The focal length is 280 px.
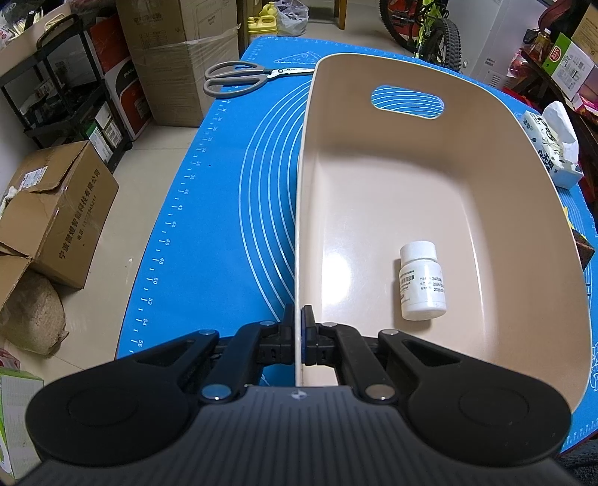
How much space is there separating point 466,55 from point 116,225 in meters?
1.842

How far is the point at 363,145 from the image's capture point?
0.960ft

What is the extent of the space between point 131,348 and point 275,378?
12.8 cm

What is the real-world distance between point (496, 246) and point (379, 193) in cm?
13.7

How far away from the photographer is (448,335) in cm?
21.6

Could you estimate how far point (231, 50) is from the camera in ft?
2.950

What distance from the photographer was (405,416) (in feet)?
0.162

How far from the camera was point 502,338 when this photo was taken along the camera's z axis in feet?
0.657

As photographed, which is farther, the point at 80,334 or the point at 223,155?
the point at 80,334

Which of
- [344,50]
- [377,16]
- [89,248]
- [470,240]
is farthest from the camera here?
[377,16]

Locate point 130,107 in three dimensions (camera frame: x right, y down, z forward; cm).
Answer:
(-63.3, -51.2, 81.3)

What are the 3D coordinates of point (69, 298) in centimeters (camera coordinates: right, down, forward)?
(-70.9, 16.5, 63.2)

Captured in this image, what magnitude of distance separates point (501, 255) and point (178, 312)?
12.06 inches

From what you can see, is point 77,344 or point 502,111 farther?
point 77,344

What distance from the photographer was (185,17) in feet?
1.803

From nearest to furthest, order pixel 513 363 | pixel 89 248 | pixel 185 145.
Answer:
pixel 513 363, pixel 89 248, pixel 185 145

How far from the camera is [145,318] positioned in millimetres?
213

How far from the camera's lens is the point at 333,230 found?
257mm

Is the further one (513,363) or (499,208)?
(499,208)

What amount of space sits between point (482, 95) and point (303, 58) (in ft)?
1.039

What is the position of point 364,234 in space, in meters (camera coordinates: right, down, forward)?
(0.061, -0.010, 0.257)

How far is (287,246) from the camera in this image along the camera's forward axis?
251mm

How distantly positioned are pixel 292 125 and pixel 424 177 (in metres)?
0.171
